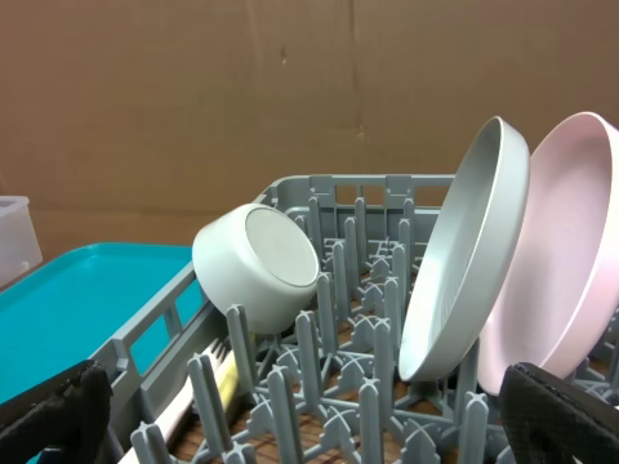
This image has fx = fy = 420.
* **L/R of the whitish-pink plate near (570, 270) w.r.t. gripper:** Right
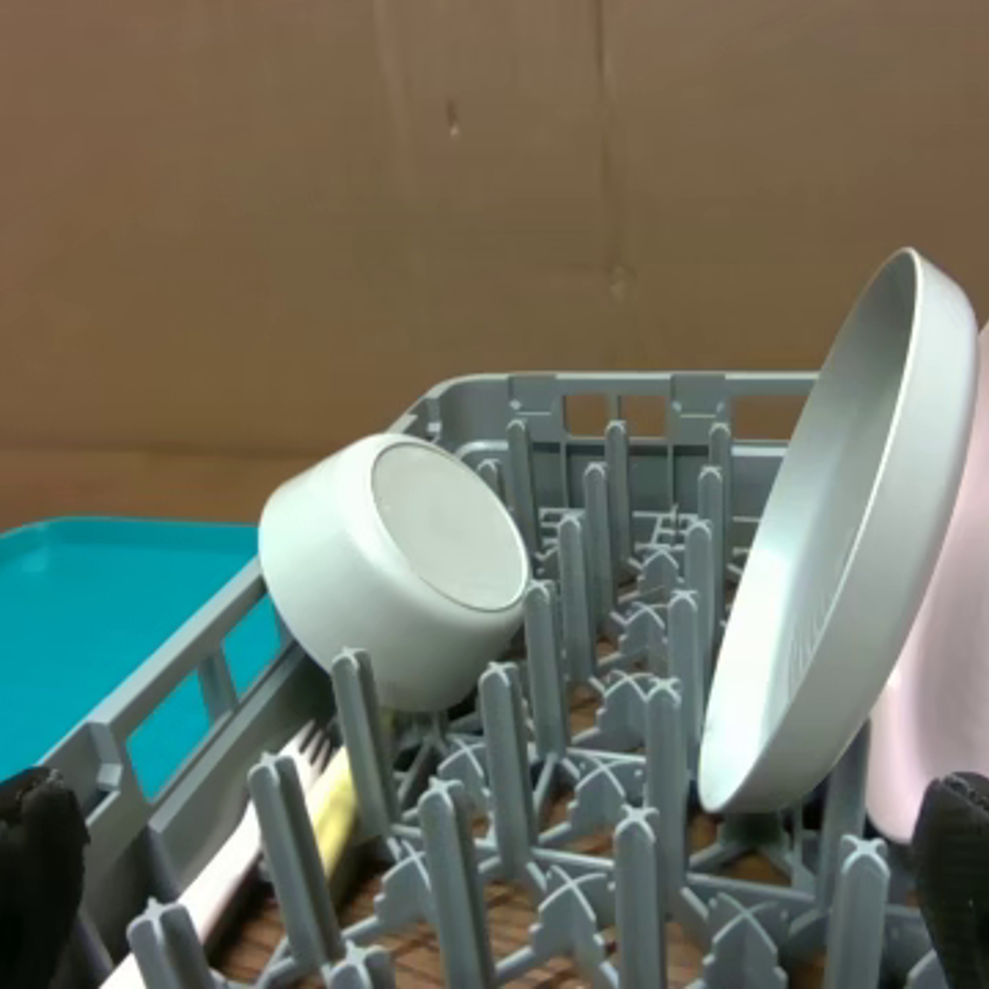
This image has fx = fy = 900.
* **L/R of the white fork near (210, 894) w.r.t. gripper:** Left
